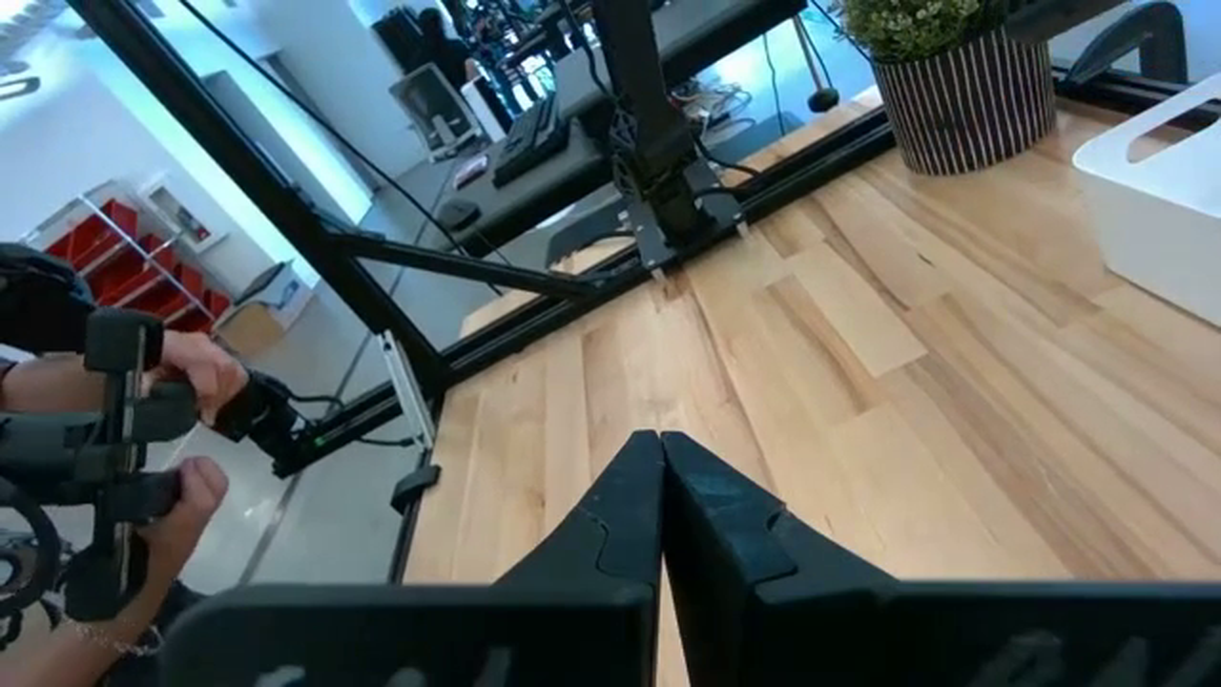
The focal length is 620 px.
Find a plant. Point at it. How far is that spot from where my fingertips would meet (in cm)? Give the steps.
Where the fingertips would meet: at (666, 454), depth ≈ 10.9 cm
Plant: at (905, 29), depth ≈ 49.7 cm
Ahead = object depth - fingertip depth = 49.7 - 10.9 = 38.8 cm
Right of the fingertips ≈ 23.1 cm
Down from the fingertips ≈ -27.6 cm
Total distance = √(ahead² + right² + down²) = √(38.8² + 23.1² + (-27.6)²) = 52.9 cm
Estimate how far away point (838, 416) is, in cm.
43.3
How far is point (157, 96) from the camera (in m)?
0.57
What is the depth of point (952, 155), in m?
0.56
